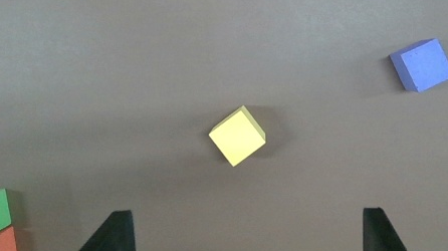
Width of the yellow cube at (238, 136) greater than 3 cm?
Yes.
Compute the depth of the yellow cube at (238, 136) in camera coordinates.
56.4 cm.
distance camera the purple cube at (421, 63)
55.7 cm.
